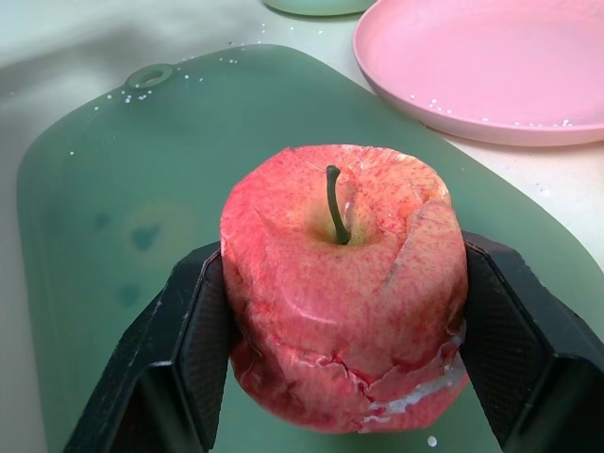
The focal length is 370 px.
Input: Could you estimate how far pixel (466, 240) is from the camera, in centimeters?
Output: 8 cm
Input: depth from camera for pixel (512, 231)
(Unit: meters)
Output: 0.16 m
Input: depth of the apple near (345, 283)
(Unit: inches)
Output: 3 in
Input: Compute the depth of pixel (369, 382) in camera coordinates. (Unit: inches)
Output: 3 in
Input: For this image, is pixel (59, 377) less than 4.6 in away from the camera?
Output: nope
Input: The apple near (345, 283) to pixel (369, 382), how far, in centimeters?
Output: 2 cm
